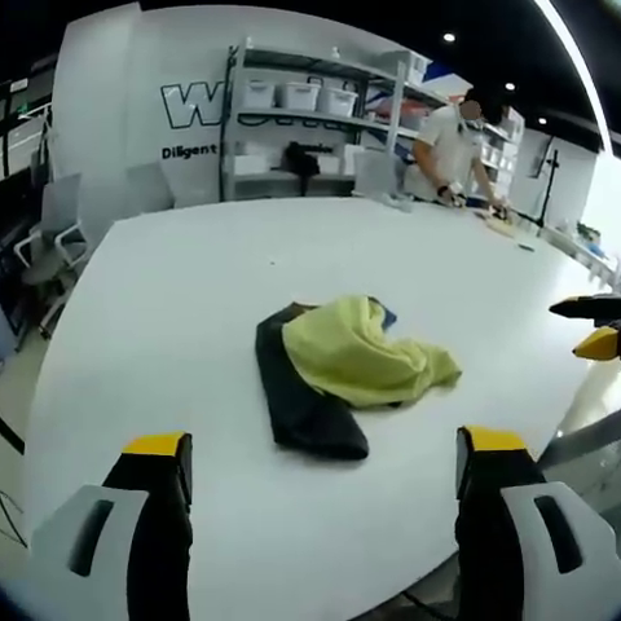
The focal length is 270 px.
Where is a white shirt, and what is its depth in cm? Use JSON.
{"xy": [456, 145], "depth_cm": 129.3}
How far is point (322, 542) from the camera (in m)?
0.178
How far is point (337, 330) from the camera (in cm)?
32.5
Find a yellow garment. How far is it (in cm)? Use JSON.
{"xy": [338, 349], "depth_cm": 31.2}
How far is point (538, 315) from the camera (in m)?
0.549
